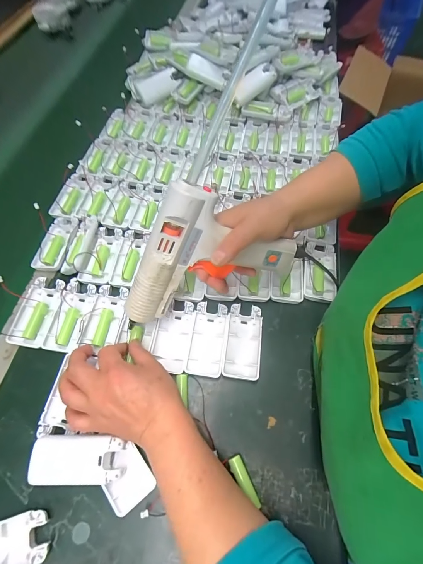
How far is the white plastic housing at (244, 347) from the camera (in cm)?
36.4
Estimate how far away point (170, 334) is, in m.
0.363
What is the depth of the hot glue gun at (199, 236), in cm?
31.7
